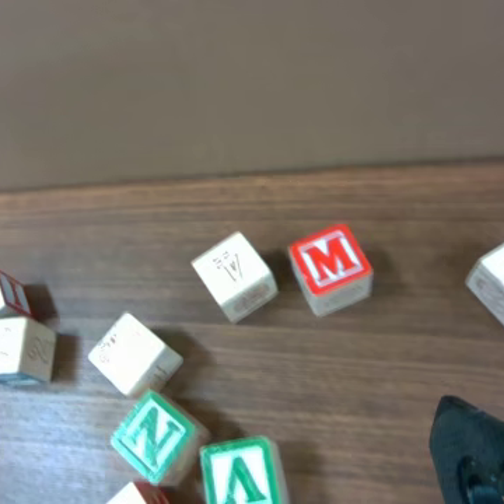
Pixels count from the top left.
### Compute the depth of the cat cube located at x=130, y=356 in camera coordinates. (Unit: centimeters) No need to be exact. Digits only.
22

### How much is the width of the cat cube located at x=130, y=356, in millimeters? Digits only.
40

